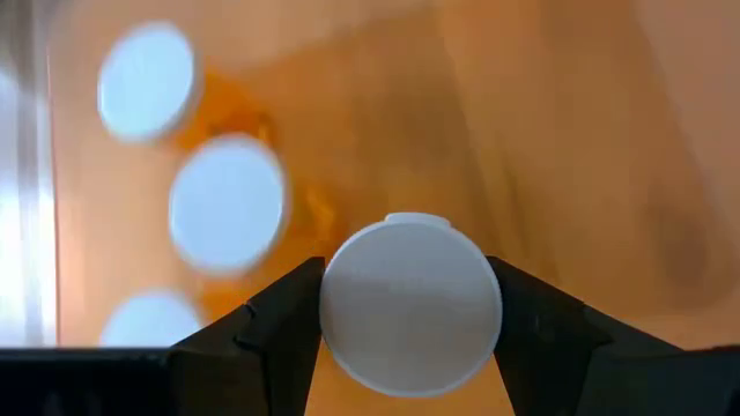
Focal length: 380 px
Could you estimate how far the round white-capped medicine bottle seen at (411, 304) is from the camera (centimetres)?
8.7
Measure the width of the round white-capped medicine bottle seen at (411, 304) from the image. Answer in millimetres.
42
